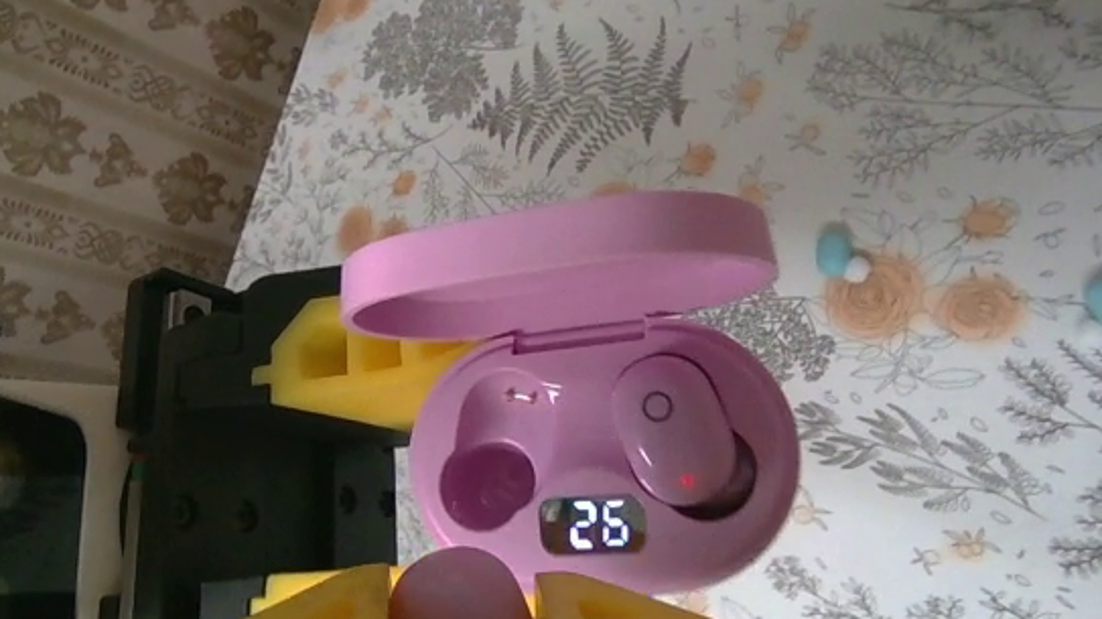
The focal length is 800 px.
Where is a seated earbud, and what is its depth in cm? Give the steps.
Position in the image: (680, 431)
Edges: (643, 357), (703, 504)
Apparent span = √((703 - 643)² + (504 - 357)²) = 159 px
Actual span ≈ 2.2 cm
Distance = focal length × actual span / apparent span = 800 × 2.2 / 159 = 11.1 cm
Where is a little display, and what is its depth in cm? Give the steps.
Position in the image: (593, 522)
Edges: (540, 526), (644, 526)
Apparent span = 644 - 540 = 104 px
Actual span ≈ 1.5 cm
Distance = focal length × actual span / apparent span = 800 × 1.5 / 104 = 11.5 cm
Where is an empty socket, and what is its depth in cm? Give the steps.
Position in the image: (484, 482)
Edges: (442, 502), (533, 472)
Apparent span = √((533 - 442)² + (502 - 472)²) = 96 px
Actual span ≈ 1.5 cm
Distance = focal length × actual span / apparent span = 800 × 1.5 / 96 = 12.5 cm
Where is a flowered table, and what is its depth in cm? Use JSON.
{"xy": [940, 3], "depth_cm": 36.5}
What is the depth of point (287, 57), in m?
0.765
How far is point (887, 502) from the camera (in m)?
0.337
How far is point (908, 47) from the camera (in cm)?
37.1
